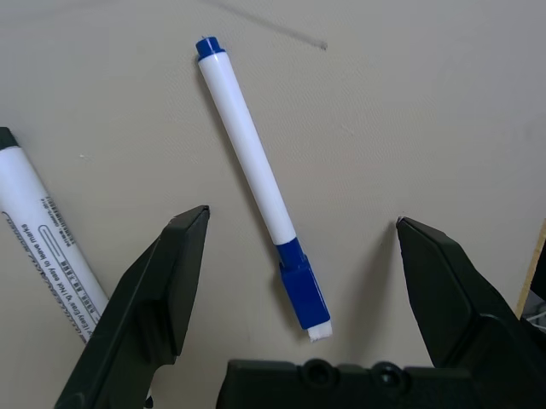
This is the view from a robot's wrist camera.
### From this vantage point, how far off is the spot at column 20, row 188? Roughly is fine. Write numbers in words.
thirteen centimetres

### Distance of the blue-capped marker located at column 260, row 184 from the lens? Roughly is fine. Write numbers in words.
thirteen centimetres

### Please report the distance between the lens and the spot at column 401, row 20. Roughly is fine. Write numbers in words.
thirteen centimetres

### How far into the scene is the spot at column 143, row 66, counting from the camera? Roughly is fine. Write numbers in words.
thirteen centimetres

